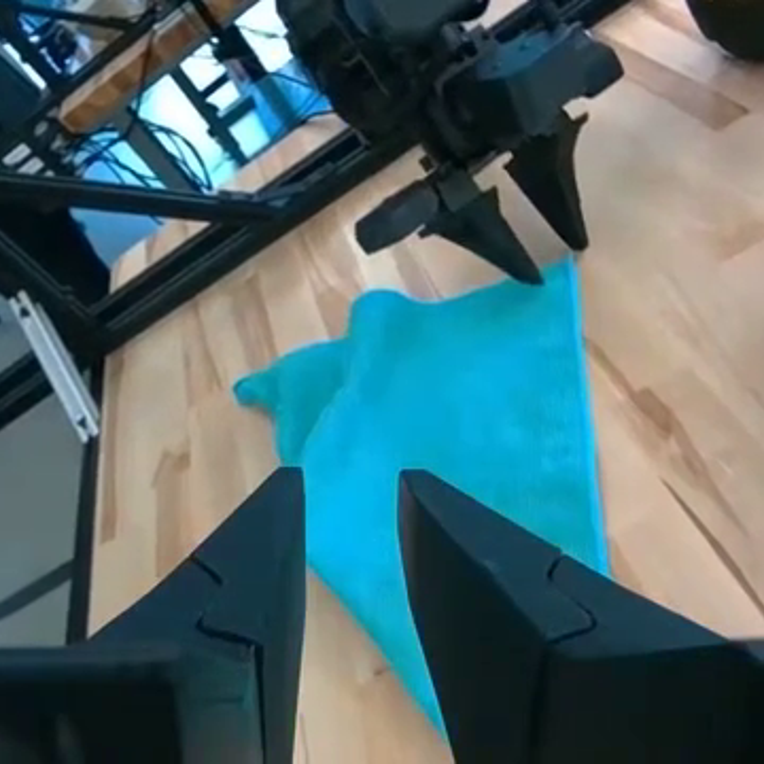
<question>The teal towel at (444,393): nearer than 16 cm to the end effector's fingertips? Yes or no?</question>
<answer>no</answer>
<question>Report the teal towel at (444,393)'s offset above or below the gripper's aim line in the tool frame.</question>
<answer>down: 10.2 cm</answer>
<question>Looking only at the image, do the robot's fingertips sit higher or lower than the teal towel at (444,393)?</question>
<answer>lower</answer>
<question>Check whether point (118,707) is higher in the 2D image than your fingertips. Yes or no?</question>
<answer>no</answer>
